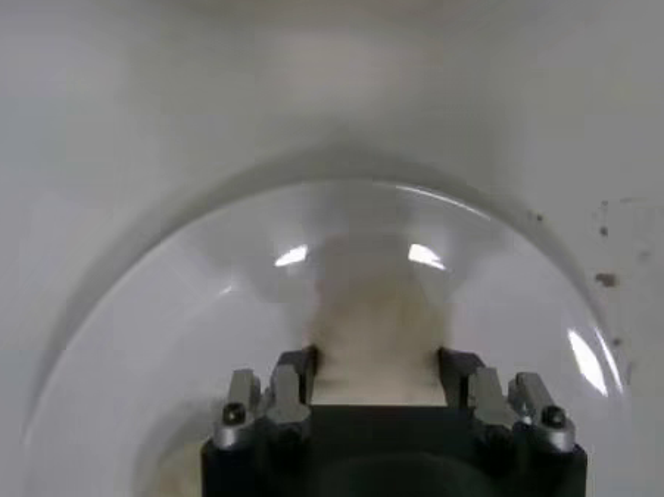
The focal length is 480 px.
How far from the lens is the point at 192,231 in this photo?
0.24m

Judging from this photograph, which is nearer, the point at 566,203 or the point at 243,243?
the point at 243,243

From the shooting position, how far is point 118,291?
0.23 meters

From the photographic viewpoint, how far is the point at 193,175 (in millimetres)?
264

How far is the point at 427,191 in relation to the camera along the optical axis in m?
0.24

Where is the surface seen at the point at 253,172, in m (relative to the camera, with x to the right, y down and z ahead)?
(-0.042, -0.042, 0.267)

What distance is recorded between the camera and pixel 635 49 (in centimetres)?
29.5

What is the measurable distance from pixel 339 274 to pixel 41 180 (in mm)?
162

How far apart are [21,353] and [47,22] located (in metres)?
0.17

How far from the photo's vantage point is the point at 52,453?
0.23m

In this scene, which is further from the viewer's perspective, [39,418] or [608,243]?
[608,243]

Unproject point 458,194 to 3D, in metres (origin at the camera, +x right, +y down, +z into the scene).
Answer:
(0.075, -0.032, 0.280)

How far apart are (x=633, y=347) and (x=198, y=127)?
0.29 metres

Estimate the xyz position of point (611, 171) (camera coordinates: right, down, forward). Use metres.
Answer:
(0.175, -0.048, 0.291)

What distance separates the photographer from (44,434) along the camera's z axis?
0.758ft

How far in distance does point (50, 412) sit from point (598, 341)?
0.931ft

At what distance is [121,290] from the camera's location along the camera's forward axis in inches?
9.23

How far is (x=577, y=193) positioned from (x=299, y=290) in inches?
7.09

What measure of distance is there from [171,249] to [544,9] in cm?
26.1

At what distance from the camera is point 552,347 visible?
26.6 centimetres

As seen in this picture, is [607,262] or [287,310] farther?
[607,262]

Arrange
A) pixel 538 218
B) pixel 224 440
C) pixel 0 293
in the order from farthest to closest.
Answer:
pixel 538 218 → pixel 0 293 → pixel 224 440

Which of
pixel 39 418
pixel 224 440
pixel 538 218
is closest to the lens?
pixel 224 440
